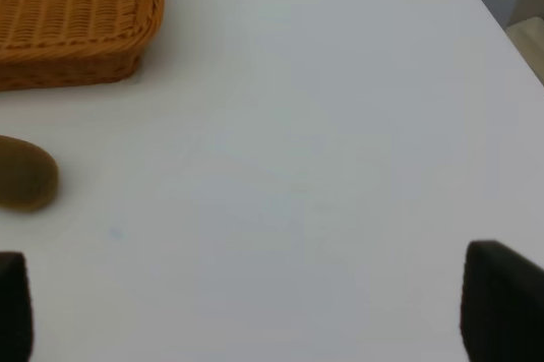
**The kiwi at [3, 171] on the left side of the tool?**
Yes.

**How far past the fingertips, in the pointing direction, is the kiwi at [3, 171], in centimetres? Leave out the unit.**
28.6

